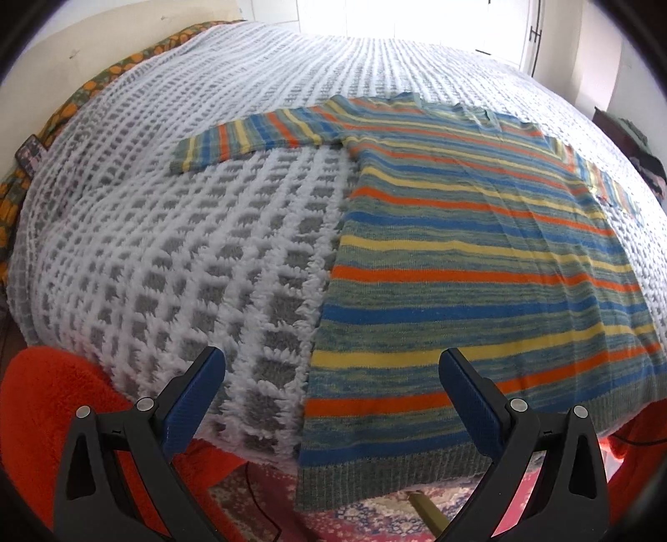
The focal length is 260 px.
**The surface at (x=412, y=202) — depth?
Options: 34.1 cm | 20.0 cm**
20.0 cm

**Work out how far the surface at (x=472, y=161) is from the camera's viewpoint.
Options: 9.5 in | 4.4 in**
9.5 in

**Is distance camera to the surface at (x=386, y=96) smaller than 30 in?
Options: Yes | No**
Yes

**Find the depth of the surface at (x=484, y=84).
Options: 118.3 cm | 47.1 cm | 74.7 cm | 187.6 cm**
47.1 cm

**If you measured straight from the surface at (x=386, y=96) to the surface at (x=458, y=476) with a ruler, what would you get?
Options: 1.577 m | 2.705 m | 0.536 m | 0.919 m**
0.536 m

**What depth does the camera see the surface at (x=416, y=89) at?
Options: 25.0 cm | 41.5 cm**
41.5 cm

